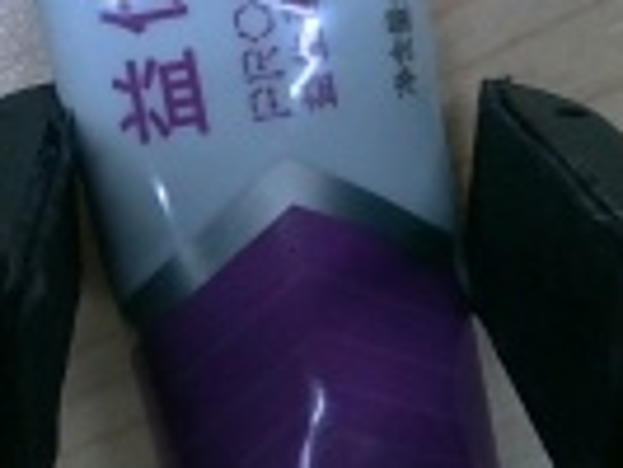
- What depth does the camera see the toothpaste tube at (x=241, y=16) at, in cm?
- 8.1 cm.
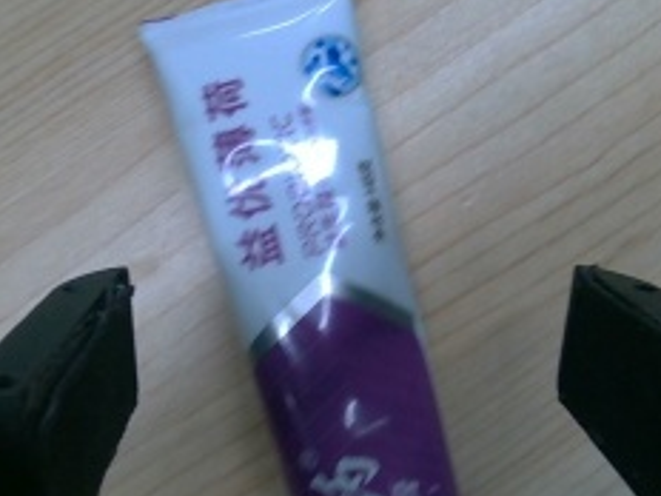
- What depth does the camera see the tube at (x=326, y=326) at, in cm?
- 11.7 cm.
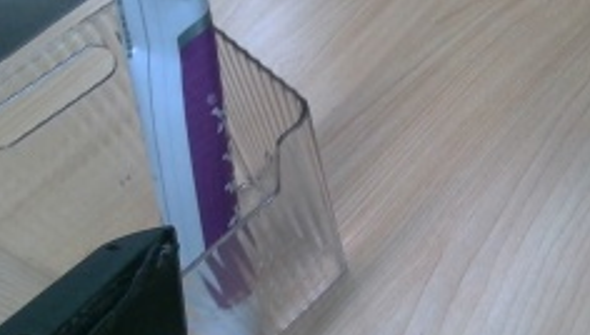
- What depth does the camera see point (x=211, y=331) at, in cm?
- 19.9 cm.
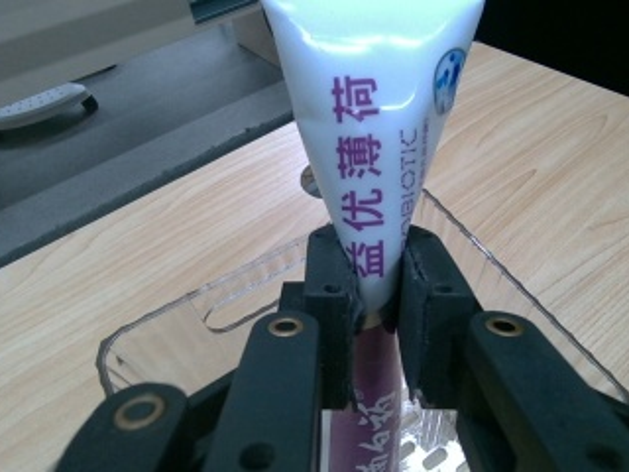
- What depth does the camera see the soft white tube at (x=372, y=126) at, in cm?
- 7.8 cm.
